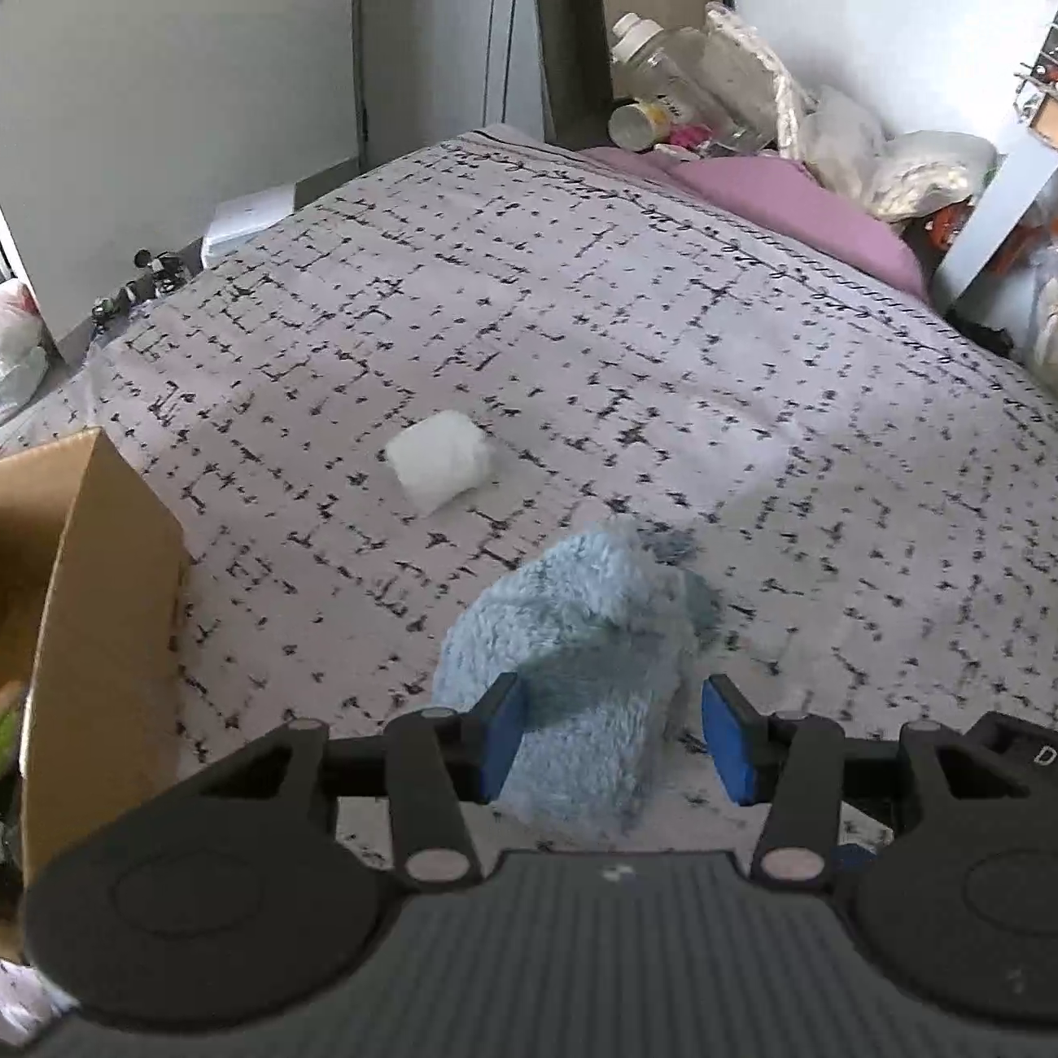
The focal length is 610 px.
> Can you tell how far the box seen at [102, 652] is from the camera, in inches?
approx. 6.1 inches
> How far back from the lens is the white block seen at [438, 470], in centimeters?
approx. 26.5 centimeters
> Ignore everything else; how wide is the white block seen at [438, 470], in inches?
approx. 1.8 inches
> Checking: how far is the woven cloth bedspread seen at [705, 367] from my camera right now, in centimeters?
approx. 35.2 centimeters
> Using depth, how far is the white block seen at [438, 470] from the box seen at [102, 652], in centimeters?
approx. 16.6 centimeters
